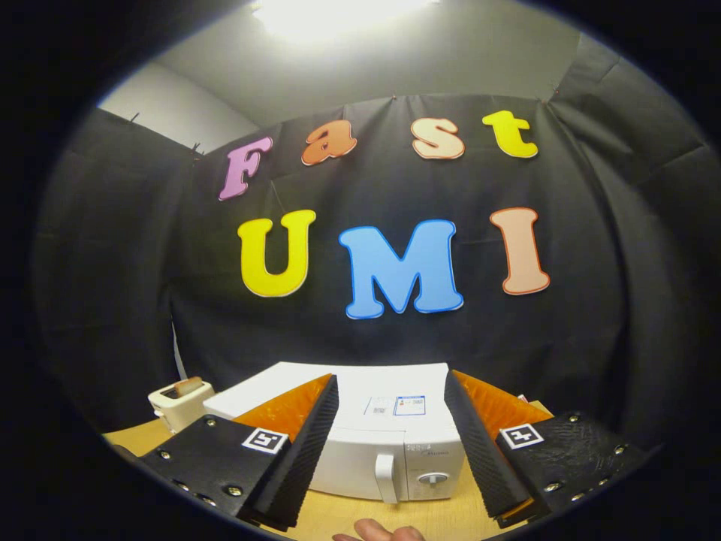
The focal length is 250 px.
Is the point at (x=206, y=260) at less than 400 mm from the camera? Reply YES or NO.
NO
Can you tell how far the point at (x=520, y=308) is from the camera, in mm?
558 mm
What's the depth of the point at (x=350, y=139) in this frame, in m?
0.767 m
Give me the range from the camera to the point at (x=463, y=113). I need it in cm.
66.9 cm
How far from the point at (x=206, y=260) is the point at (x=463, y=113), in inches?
46.2 in
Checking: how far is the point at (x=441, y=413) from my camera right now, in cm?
25.8 cm
